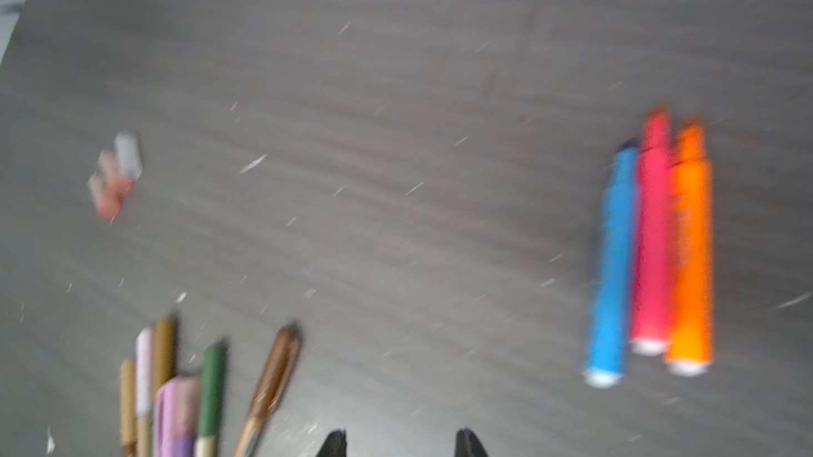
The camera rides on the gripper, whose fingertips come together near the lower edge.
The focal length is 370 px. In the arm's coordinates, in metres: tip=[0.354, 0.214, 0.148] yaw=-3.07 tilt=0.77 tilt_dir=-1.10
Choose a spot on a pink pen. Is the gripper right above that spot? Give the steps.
Pink pen: at (652, 299)
Where the gripper would land: (412, 447)
Offset right in the image: about 0.082 m
Offset up in the image: about 0.041 m
Image right, in the arm's axes = (cos(yaw), sin(yaw)) = (cos(-3.07), sin(-3.07)) = (-0.997, -0.072)
Image up, in the arm's axes = (-sin(yaw), cos(yaw)) = (0.072, -0.997)
Move = offset right * image right + offset up * image up = 0.082 * (-0.997, -0.072) + 0.041 * (0.072, -0.997) = (-0.079, -0.047) m
Goal = tip + move = (0.354, 0.214) + (-0.079, -0.047) = (0.275, 0.167) m
Length of the move = sqrt((-0.079)^2 + (-0.047)^2) = 0.092 m
Lined up (within 0.02 m)? 0.092 >= 0.02, so no
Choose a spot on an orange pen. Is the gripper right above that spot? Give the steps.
Orange pen: at (689, 358)
Where the gripper would land: (412, 447)
Offset right in the image: about 0.094 m
Offset up in the image: about 0.016 m
Image right, in the arm's axes = (cos(yaw), sin(yaw)) = (cos(-3.07), sin(-3.07)) = (-0.997, -0.072)
Image up, in the arm's axes = (-sin(yaw), cos(yaw)) = (0.072, -0.997)
Move = offset right * image right + offset up * image up = 0.094 * (-0.997, -0.072) + 0.016 * (0.072, -0.997) = (-0.093, -0.023) m
Goal = tip + move = (0.354, 0.214) + (-0.093, -0.023) = (0.261, 0.191) m
Length of the move = sqrt((-0.093)^2 + (-0.023)^2) = 0.096 m
Lined up (within 0.02 m)? 0.096 >= 0.02, so no
